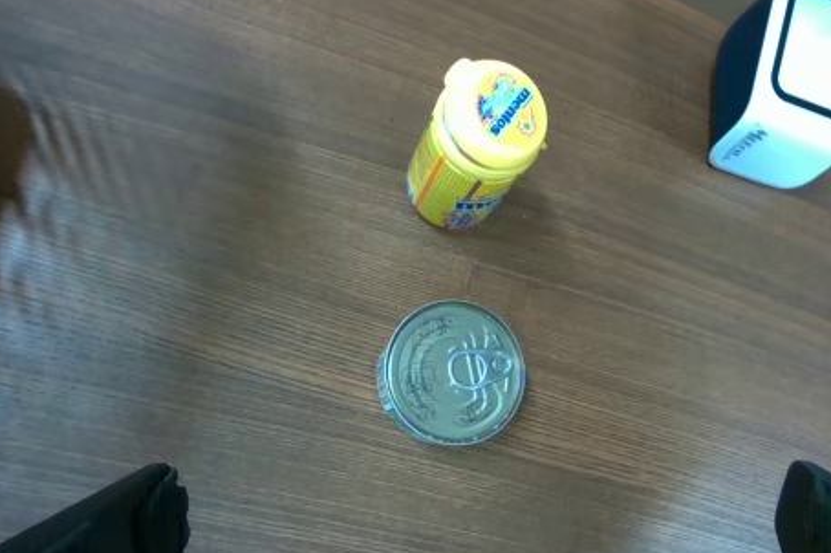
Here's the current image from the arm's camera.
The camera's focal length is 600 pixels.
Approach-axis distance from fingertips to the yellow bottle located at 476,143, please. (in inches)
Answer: 8.1 in
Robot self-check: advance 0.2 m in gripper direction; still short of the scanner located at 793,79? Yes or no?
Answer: yes
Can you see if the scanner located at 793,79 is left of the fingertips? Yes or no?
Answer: no
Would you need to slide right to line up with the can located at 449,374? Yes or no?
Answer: no
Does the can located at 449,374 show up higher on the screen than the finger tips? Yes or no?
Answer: yes
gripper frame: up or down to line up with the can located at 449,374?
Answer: down
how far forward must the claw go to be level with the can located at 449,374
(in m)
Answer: 0.183 m
